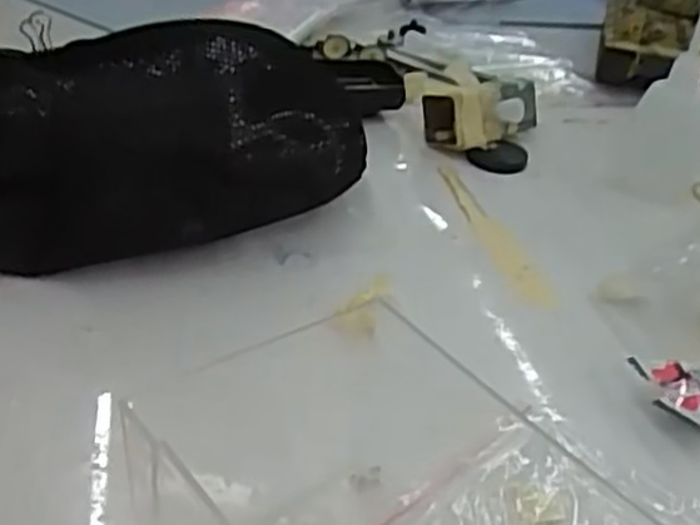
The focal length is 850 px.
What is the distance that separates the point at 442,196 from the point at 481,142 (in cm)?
6.7

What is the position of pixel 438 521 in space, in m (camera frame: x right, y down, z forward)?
(0.029, 0.085, 0.283)

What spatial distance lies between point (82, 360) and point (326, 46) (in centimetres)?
38.6

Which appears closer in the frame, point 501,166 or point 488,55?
point 501,166

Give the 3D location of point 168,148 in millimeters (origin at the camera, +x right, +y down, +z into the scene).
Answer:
(-77, -48, 356)

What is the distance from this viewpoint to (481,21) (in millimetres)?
762

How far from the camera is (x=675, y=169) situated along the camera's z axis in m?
0.500

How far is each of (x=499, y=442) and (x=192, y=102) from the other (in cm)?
18.6

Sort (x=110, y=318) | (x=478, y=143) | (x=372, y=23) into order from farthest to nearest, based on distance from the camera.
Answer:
1. (x=372, y=23)
2. (x=478, y=143)
3. (x=110, y=318)

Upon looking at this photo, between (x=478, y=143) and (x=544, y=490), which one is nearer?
(x=544, y=490)

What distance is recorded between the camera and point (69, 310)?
1.172 ft

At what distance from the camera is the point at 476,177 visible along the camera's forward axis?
503 mm

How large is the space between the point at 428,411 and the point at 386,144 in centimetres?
24.8

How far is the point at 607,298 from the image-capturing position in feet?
1.317

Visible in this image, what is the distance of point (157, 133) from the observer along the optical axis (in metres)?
0.353

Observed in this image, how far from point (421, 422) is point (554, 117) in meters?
0.338

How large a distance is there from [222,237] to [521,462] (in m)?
0.176

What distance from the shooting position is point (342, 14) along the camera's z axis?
71.9 cm

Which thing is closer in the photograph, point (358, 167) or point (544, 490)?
point (544, 490)

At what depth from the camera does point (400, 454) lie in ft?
0.996

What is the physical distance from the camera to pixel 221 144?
35.9cm

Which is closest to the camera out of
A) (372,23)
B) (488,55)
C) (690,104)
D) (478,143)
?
(690,104)

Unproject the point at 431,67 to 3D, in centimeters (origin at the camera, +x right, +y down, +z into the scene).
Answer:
(5.9, -14.3, 62.6)
